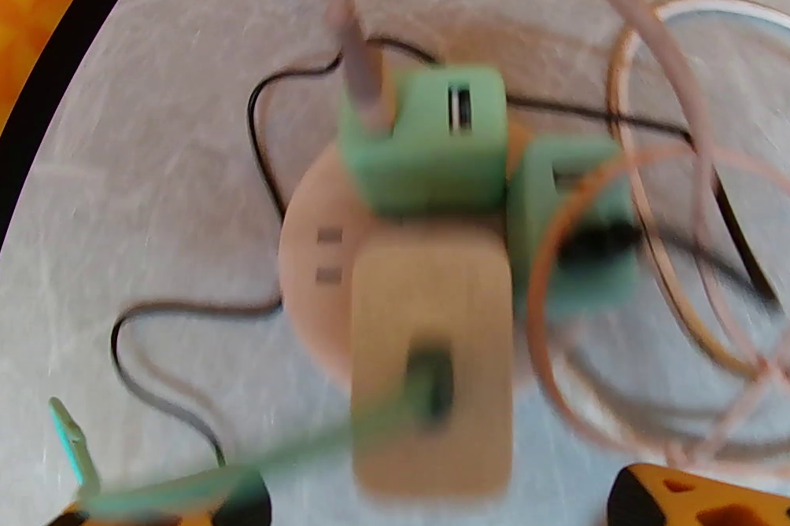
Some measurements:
In a mirrored, selfie-style preview of this shot, which way from the plug at (431, 363) is the round socket at (305, 276): right or left?
A) right
B) left
Answer:
A
If they were exactly equal in size, which would fill more of the frame: the plug at (431, 363) or the round socket at (305, 276)?
A) the plug
B) the round socket
Answer:
A
Assuming they are the same real size, which would fill less of this camera's frame, the round socket at (305, 276) or the plug at (431, 363)?
A) the round socket
B) the plug
Answer:
A
